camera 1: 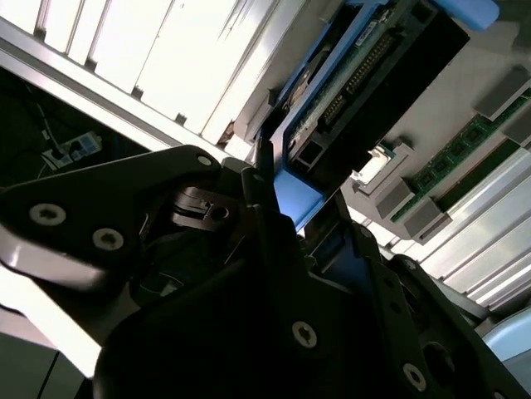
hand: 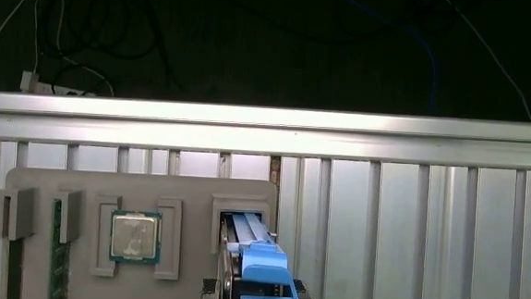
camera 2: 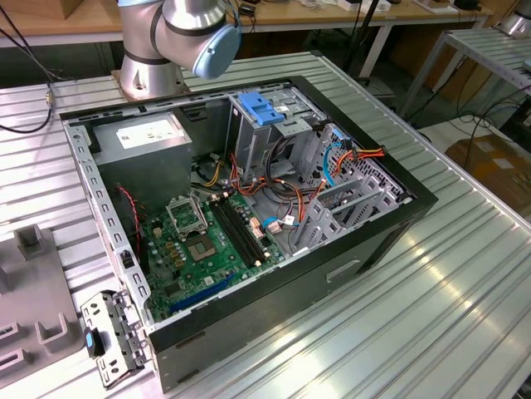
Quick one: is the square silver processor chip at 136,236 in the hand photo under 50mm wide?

yes

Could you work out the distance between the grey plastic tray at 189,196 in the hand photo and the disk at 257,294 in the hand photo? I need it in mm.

I'd say 155mm.

